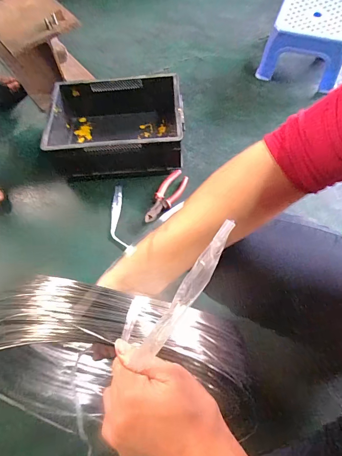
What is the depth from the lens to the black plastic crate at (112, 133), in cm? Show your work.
Edges: (44, 130), (184, 130)
True size across the line of sight ≈ 38.4 cm
Size in pixels = 184 − 44 = 140 px
Focal length ≈ 310 px
Depth = focal length × true size / size in pixels = 310 × 38.4 / 140 = 85.0 cm
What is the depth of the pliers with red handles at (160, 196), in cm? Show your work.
Edges: (186, 176), (145, 223)
True size across the line of sight ≈ 16.0 cm
Size in pixels = √((186 − 145)² + (223 − 176)²) = 62 px
Depth = focal length × true size / size in pixels = 310 × 16.0 / 62 = 80.0 cm
